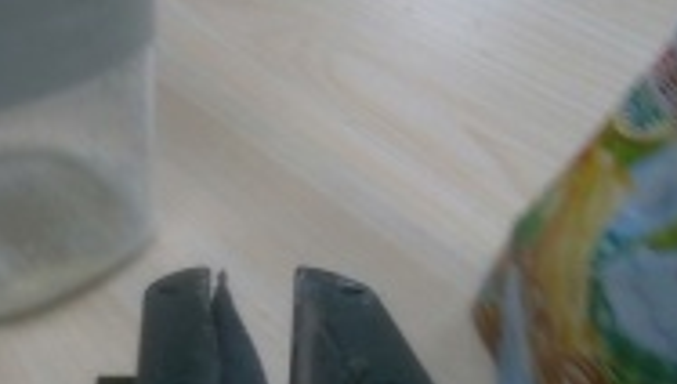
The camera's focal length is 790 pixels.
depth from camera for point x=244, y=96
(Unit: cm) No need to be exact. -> That's 31 centimetres.
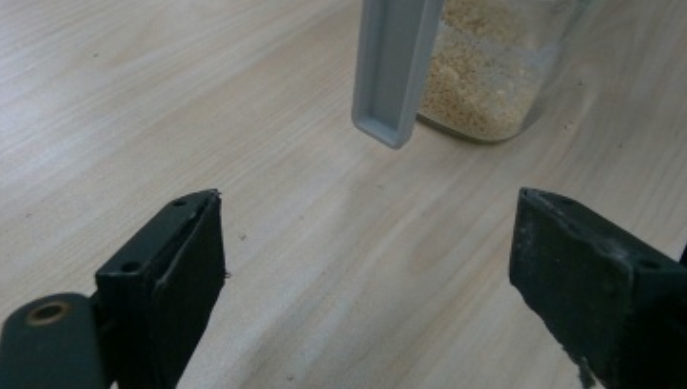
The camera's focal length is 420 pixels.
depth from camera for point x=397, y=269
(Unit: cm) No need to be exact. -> That's 14 centimetres.
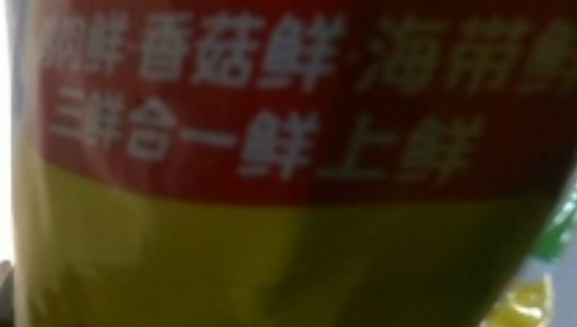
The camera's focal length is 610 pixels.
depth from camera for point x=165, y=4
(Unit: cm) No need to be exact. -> That's 5 centimetres.
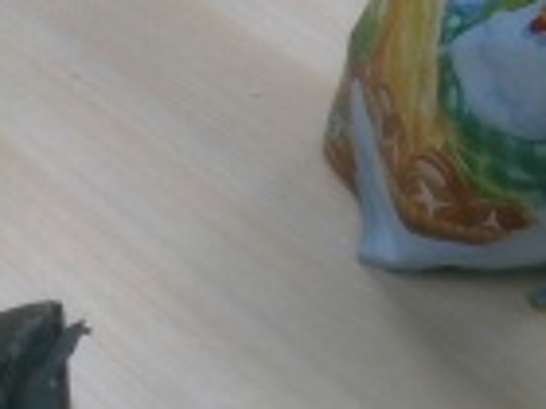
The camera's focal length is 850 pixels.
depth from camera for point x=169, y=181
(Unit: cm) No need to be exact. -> That's 21 centimetres.
